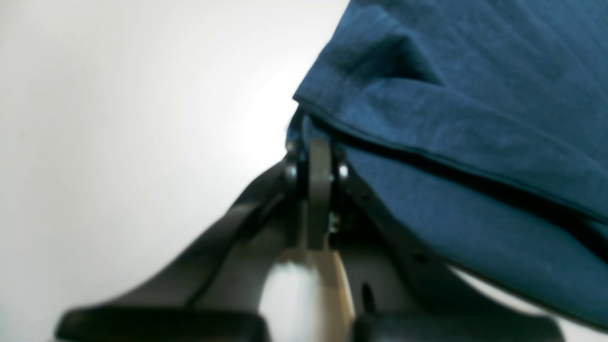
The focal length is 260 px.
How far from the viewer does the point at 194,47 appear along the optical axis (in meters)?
0.14

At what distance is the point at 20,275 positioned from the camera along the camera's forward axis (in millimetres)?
99

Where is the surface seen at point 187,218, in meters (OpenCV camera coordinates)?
(-0.052, 0.019, 0.110)

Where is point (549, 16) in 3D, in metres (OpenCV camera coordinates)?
(0.161, -0.105, 0.169)

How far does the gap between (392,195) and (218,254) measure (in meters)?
0.09

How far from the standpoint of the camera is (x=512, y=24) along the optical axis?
0.536ft

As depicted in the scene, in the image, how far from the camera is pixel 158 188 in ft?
0.37

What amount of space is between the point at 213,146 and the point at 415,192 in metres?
0.10

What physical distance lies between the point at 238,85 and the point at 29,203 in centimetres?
10.3

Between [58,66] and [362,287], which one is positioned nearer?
[362,287]

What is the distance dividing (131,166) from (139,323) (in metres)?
0.10

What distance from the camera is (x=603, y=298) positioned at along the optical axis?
0.11 meters

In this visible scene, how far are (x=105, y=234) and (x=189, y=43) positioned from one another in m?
0.10

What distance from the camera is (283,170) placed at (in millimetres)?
97

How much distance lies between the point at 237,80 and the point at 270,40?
31 millimetres

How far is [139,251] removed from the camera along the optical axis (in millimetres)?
105

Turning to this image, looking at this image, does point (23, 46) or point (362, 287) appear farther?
point (23, 46)

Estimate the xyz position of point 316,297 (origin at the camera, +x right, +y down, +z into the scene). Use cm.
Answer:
(0.3, 5.1, 10.6)

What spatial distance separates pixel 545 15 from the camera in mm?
168

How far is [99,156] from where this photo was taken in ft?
0.38
